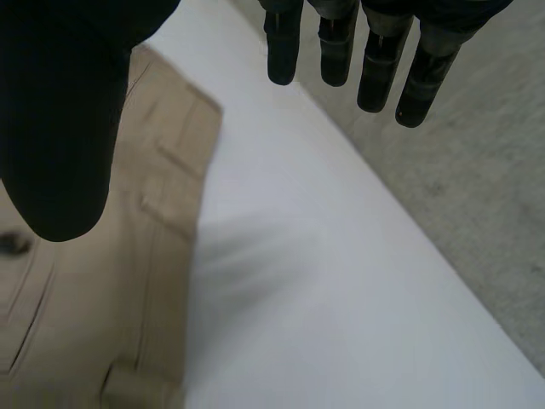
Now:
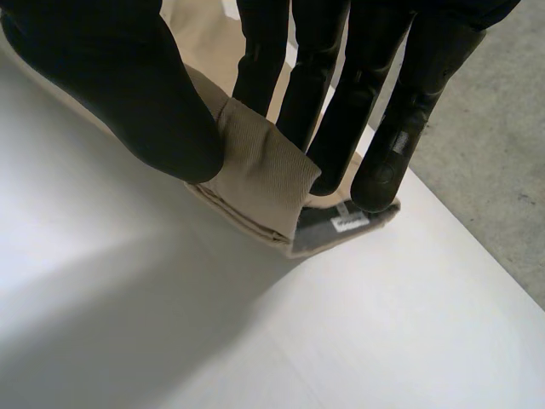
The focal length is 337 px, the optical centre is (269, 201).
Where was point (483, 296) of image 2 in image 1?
[488, 375]
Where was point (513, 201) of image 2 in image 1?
[525, 273]
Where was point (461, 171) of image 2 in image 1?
[472, 236]
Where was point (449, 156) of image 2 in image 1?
[459, 219]
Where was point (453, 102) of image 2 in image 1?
[465, 166]
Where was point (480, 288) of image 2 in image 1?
[485, 365]
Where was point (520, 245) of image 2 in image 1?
[533, 321]
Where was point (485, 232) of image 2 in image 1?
[496, 301]
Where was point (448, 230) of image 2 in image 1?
[454, 297]
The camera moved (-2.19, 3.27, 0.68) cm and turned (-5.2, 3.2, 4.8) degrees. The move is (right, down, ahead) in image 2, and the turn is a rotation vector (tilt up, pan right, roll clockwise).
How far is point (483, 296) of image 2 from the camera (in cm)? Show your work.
Match in image 1: (488, 375)
Lens distortion: small
Corrected for the turn = (488, 375) rotated by (5.2, -3.2, -4.8) degrees = (466, 316)
Disparity in y = 316 - 296 = 20 px
Pixels from centre = 316 - 201 = 115 px
Depth = (focal length · move down - pixels from centre · move ahead) / disparity = (337 · 3.27 - 115 · 0.68) / 20 = (1101.99 - 78.2) / 20 = 1023.79 / 20 = 51.2 cm
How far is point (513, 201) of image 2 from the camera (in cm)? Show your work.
Match in image 1: (525, 273)
Lens distortion: small
Corrected for the turn = (525, 273) rotated by (5.2, -3.2, -4.8) degrees = (497, 220)
Disparity in y = 220 - 201 = 19 px
Pixels from centre = 220 - 201 = 19 px
Depth = (focal length · move down - pixels from centre · move ahead) / disparity = (337 · 3.27 - 19 · 0.68) / 19 = (1101.99 - 12.92) / 19 = 1089.07 / 19 = 57.3 cm
